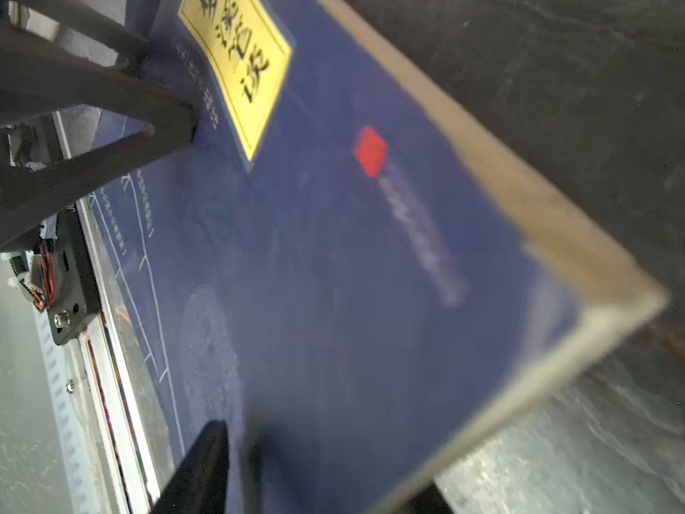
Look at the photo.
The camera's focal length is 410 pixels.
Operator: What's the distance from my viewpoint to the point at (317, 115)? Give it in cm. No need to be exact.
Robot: approximately 9 cm
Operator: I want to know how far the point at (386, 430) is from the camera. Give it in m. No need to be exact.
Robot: approximately 0.08 m
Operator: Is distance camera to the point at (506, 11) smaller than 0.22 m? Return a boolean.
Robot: true
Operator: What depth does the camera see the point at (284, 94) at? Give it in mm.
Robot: approximately 102 mm
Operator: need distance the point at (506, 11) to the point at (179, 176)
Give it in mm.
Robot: approximately 124 mm
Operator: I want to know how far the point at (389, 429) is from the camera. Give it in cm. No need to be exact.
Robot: approximately 8 cm
